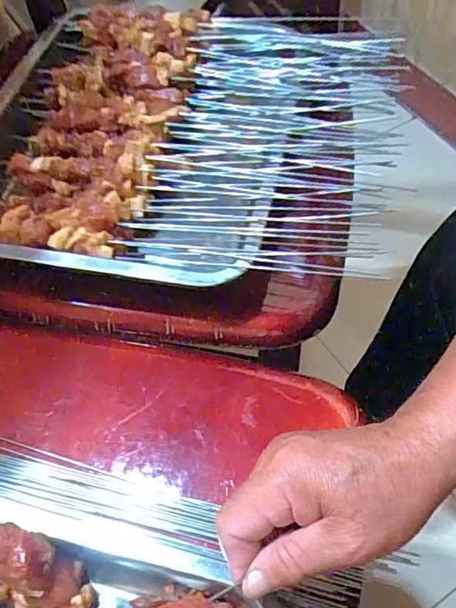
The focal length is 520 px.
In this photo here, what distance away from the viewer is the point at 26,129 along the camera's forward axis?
49.2cm

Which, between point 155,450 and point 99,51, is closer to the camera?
point 155,450

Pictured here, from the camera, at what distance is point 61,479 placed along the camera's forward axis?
1.130ft

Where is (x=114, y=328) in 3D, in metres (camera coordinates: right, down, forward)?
(-0.088, 0.023, 0.426)

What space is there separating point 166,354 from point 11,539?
6.61 inches

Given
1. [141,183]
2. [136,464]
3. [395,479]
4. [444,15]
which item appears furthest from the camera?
[444,15]

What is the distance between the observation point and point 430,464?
0.734ft

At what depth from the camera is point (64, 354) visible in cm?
40.9

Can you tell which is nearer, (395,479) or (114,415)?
(395,479)

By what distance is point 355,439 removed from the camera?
23.9cm

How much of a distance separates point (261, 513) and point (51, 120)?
1.316 ft

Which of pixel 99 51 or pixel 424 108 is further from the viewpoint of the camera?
pixel 424 108

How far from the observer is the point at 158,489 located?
1.101ft

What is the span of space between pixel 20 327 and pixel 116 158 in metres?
0.155

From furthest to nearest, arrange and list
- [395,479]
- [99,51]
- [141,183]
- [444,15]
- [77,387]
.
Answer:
[444,15], [99,51], [141,183], [77,387], [395,479]

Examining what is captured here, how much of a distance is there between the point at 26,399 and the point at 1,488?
68 millimetres

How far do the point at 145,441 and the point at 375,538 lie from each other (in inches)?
7.41

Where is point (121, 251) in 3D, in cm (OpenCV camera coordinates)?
(-7.8, -3.5, 41.7)

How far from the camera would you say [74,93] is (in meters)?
0.512

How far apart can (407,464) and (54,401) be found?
26.1 cm

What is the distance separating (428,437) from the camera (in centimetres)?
23.3

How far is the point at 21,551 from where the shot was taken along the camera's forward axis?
10.83 inches

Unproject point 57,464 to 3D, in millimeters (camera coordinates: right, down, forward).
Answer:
(-115, 110, 353)
